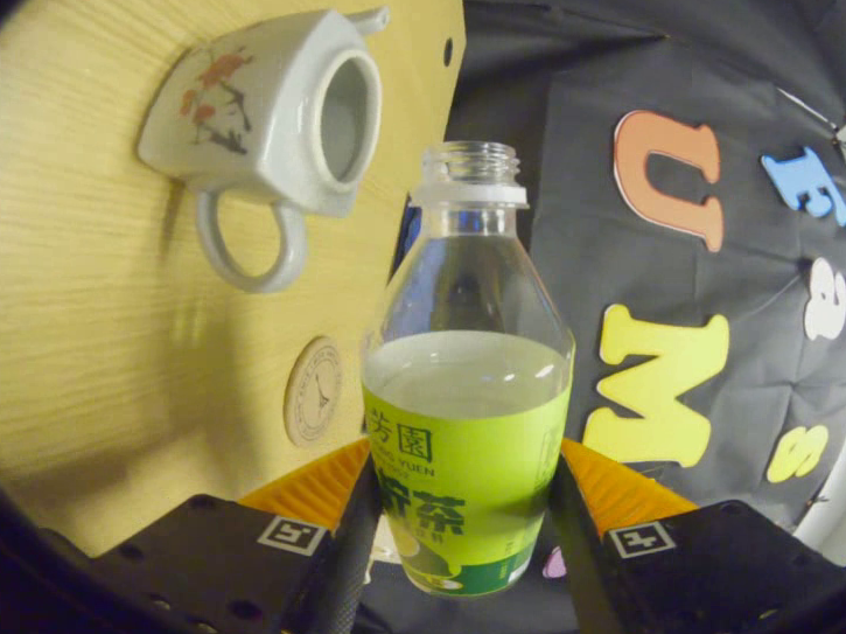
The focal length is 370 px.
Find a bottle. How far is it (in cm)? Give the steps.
Location: (470, 339)
Endpoints: (363, 358), (570, 379)
Size in the image = sqrt((570 - 363)^2 + (379 - 358)^2) = 208 px
Actual size ≈ 5.9 cm
Distance from the camera = focal length * actual size / size in the image = 370 * 5.9 / 208 = 10.5 cm
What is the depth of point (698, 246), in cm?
69.5
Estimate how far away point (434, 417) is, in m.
0.089
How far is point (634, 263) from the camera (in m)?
0.671
